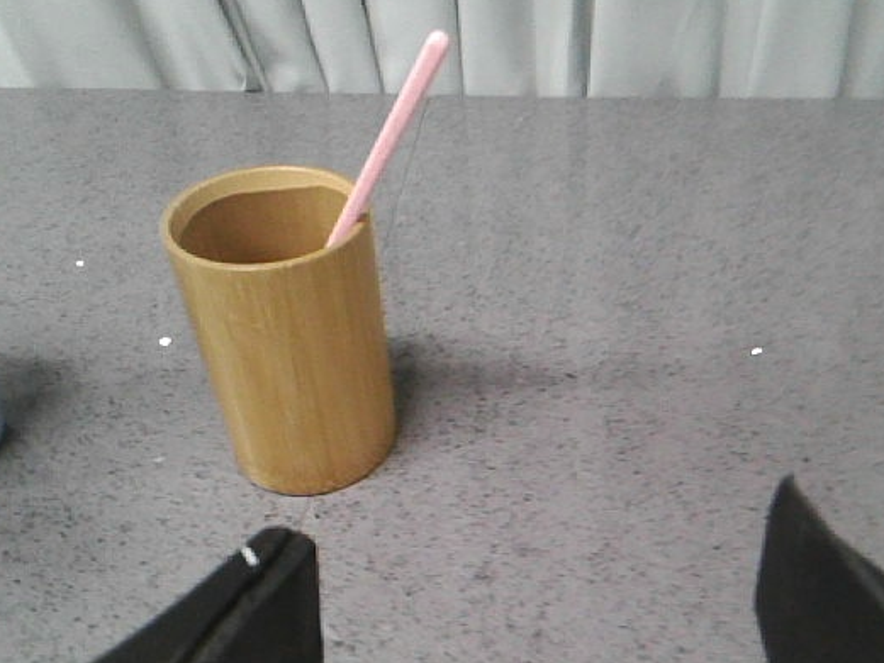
How far into the scene is the cup at [287, 311], counting from the camera in millimeters?
Answer: 325 mm from the camera.
For the cup at [287, 311], what's the left/right correction for the gripper in millimeters?
Answer: Approximately 94 mm to the left.
